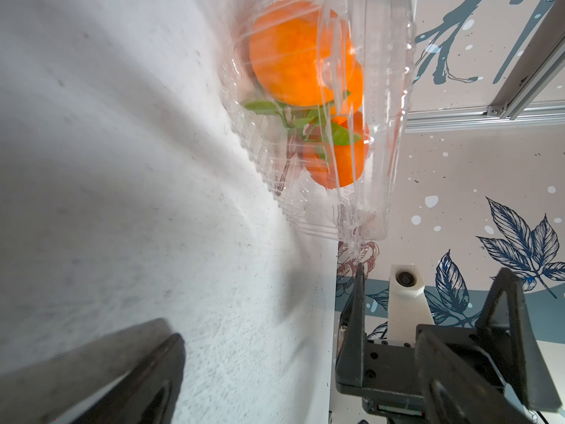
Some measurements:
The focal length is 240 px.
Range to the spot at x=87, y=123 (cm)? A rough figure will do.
About 7 cm.
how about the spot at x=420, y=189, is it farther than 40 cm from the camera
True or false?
True.
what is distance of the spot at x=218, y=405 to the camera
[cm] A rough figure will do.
About 13 cm.
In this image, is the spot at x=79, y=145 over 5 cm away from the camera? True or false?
True.
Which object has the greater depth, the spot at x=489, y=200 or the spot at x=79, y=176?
The spot at x=489, y=200.
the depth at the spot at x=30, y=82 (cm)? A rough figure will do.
About 6 cm.
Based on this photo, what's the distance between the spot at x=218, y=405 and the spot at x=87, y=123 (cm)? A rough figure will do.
About 14 cm.
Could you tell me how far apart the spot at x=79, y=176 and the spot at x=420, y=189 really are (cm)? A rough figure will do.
About 69 cm.
